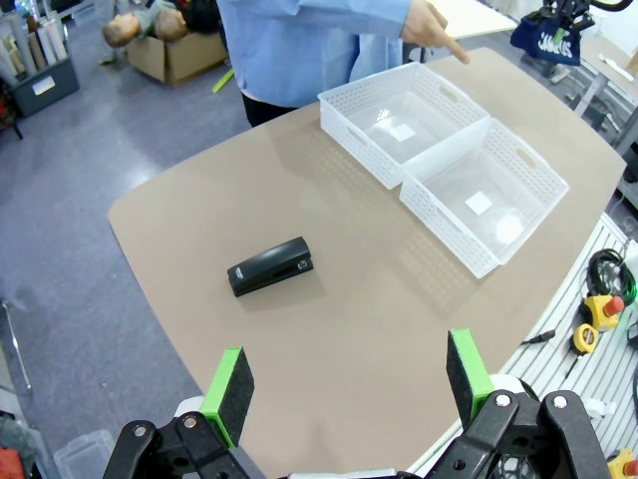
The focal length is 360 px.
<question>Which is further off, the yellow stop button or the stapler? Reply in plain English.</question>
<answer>Of the yellow stop button and the stapler, the more distant from the viewpoint is the yellow stop button.</answer>
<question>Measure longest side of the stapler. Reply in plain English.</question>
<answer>The longest side of the stapler is approximately 11 cm.</answer>
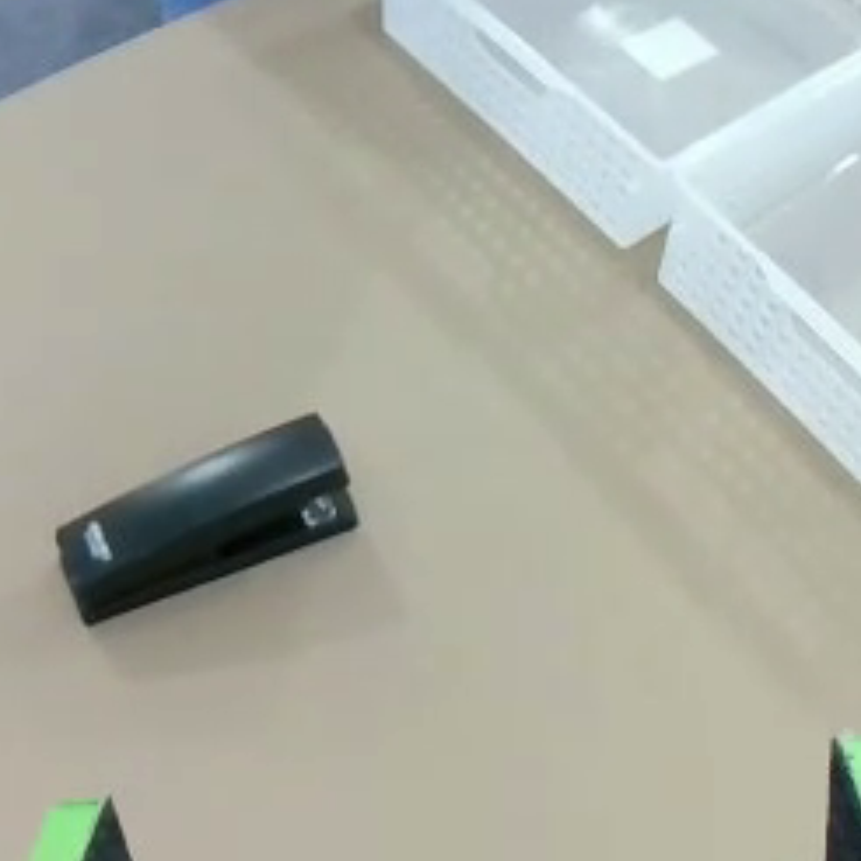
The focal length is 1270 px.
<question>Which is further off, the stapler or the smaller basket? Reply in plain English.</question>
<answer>Of the stapler and the smaller basket, the more distant from the viewpoint is the smaller basket.</answer>
